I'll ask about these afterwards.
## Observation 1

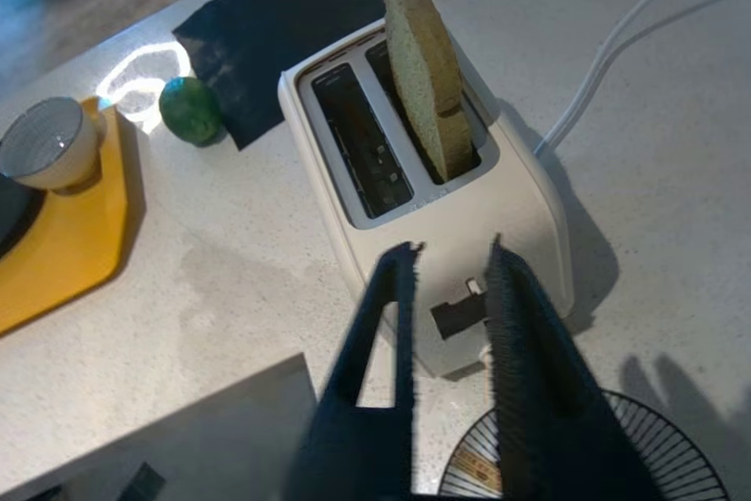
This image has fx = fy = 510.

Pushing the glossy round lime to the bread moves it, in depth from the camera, closer
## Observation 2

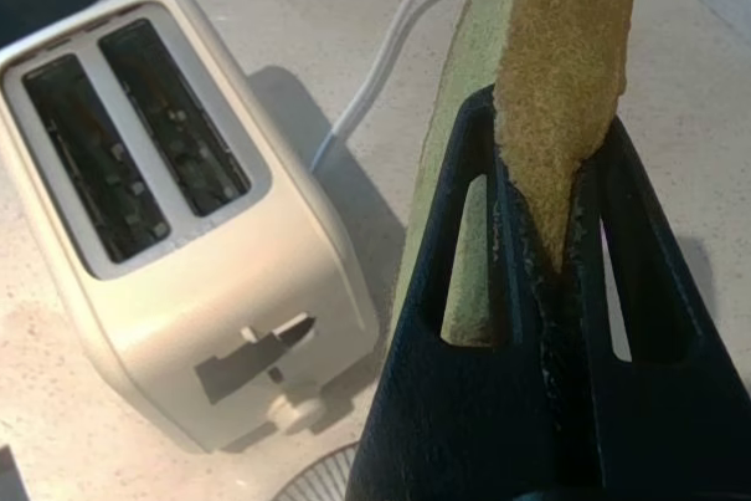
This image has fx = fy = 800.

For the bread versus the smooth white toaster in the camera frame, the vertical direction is up.
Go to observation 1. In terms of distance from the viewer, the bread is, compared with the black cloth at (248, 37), closer.
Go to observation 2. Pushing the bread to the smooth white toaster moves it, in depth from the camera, farther
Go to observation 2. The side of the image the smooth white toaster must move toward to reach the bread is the right.
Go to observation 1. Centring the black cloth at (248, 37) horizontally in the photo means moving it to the right.
